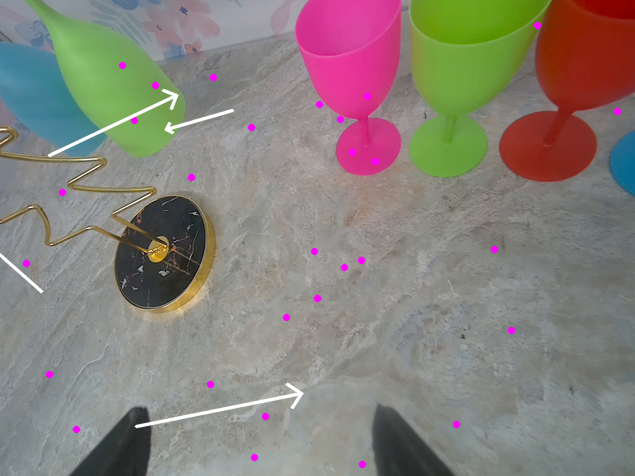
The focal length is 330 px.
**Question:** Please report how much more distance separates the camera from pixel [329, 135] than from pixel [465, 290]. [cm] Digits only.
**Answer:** 9.5

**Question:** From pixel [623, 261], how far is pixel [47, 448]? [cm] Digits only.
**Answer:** 65.2

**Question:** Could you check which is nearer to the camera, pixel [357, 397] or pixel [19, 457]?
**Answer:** pixel [357, 397]

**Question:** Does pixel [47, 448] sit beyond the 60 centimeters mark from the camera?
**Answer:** nope

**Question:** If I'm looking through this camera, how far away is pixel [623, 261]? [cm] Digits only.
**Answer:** 32.2

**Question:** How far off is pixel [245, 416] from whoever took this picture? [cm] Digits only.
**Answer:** 33.8

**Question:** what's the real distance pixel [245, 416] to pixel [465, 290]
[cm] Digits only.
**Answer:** 25.1

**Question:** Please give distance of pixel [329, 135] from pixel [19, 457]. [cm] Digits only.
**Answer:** 58.2

